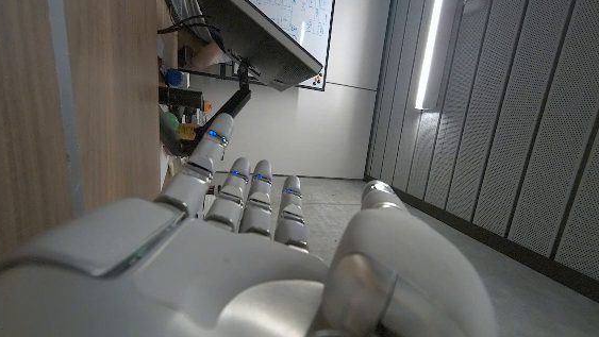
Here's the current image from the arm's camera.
Question: is the spot at (x=225, y=84) nearer to camera compared to the spot at (x=509, y=171)
Answer: No

Question: Compared with the spot at (x=63, y=38), is the spot at (x=240, y=69) closer to the camera?
Answer: No

Question: Let me know the depth of the spot at (x=156, y=173).
Answer: Its depth is about 46.1 cm.

Question: How far does the camera sit from the spot at (x=485, y=200)?
Answer: That's 134.2 cm.

